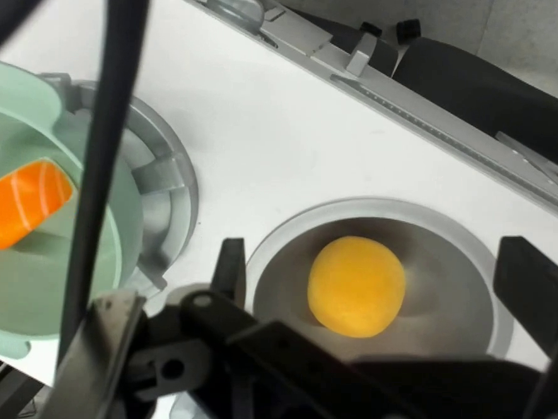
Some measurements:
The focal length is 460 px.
shallower of point [140, 275] and point [349, 12] ... Point [140, 275]
point [209, 122] to point [163, 44] straight line ... 5 cm
camera proximity point [524, 135] vs point [144, 286] ... Point [144, 286]
point-to-point distance point [14, 248]–point [140, 275] ... 7 cm
point [209, 122] distance from viewpoint ... 25 cm
point [144, 286] to point [349, 12] straight line ... 97 cm
